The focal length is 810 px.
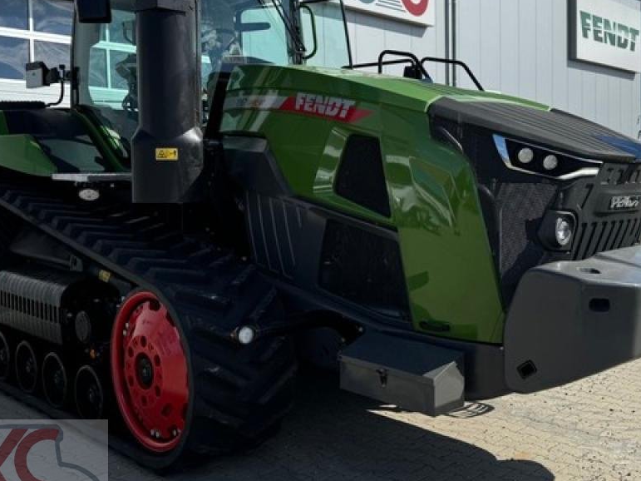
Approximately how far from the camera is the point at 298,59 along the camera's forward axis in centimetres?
463

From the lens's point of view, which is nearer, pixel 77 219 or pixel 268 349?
pixel 268 349

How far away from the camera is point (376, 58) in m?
13.1

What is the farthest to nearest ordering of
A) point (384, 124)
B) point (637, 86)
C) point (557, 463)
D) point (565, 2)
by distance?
point (637, 86) → point (565, 2) → point (557, 463) → point (384, 124)

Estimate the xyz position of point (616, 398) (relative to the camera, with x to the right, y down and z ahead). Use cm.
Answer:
(195, 103, 530)

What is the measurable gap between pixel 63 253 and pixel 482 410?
2.59 metres

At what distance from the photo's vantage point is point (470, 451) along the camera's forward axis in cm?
426

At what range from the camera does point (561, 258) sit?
10.8 feet

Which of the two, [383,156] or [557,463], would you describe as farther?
[557,463]

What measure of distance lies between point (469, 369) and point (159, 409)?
1.54 meters

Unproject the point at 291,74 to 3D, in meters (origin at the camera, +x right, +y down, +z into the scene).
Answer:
(-0.14, -0.78, 3.76)

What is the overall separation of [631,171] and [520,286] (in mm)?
901

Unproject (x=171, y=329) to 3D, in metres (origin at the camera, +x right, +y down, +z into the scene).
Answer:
(-0.68, 0.41, 3.76)

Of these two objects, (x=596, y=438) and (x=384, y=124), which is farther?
(x=596, y=438)

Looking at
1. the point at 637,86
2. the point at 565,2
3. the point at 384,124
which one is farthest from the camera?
the point at 637,86

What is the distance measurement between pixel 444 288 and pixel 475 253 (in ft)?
0.68

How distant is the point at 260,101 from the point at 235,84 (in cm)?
24

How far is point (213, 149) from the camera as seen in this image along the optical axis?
13.0 ft

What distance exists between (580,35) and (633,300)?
1827 cm

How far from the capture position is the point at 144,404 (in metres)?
4.00

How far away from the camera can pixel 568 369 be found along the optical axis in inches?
118

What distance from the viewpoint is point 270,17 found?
4.51 m

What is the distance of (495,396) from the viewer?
3.27 metres
